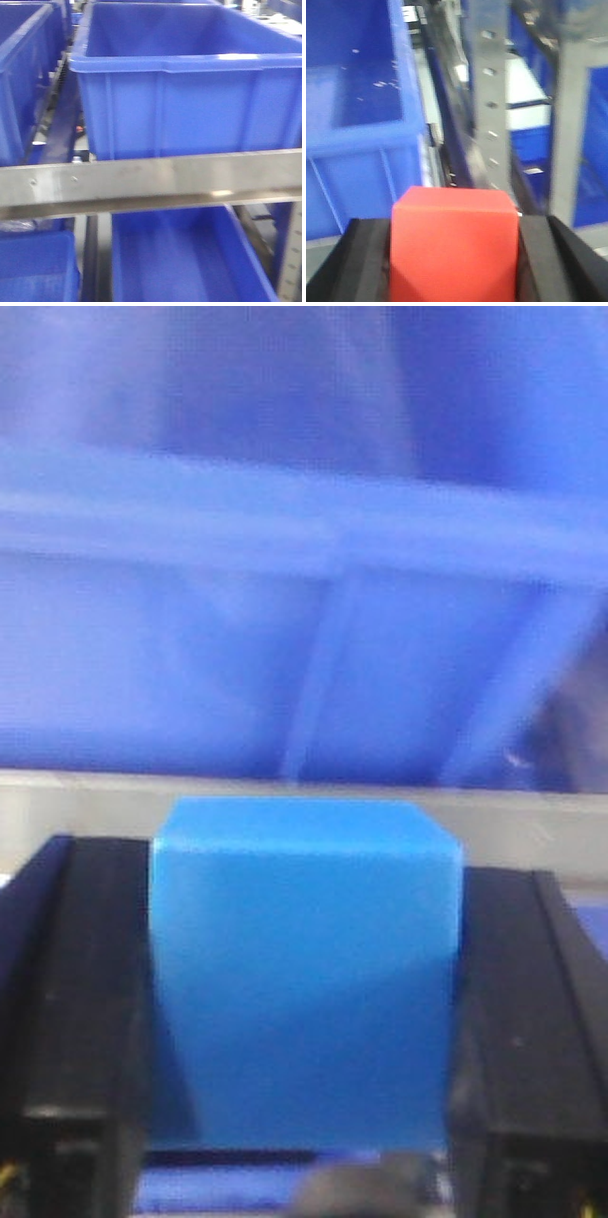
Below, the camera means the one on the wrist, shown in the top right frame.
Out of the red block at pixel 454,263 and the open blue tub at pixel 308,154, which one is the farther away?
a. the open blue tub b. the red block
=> a. the open blue tub
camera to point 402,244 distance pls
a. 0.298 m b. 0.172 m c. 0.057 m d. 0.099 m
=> d. 0.099 m
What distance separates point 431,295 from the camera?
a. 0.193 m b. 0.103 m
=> b. 0.103 m
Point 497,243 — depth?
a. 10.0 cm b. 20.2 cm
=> a. 10.0 cm
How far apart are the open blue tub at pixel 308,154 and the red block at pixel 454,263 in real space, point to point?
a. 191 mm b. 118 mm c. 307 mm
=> c. 307 mm
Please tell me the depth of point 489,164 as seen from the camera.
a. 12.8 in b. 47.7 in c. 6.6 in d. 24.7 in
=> d. 24.7 in
